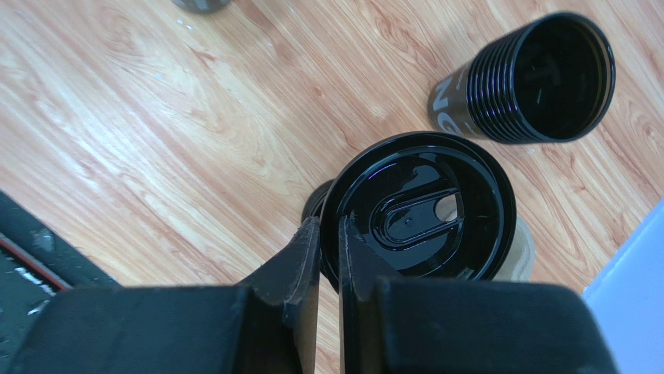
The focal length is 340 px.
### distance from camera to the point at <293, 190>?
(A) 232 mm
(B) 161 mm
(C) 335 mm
C

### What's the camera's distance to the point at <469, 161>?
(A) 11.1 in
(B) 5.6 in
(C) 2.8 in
B

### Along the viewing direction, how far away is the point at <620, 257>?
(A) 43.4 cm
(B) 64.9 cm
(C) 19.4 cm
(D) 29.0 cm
A

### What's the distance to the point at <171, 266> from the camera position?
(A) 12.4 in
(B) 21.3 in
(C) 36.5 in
A

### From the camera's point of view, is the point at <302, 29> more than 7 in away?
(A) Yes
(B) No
A

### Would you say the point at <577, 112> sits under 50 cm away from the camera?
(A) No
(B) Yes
B

